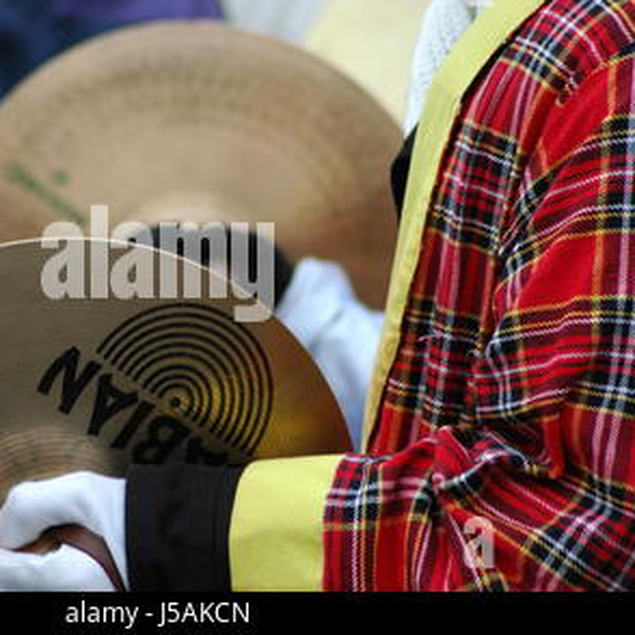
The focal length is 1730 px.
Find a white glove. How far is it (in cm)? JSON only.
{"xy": [333, 333], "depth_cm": 133.7}
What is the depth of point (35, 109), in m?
1.478
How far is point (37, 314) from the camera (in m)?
1.067
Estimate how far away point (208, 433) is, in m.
1.105
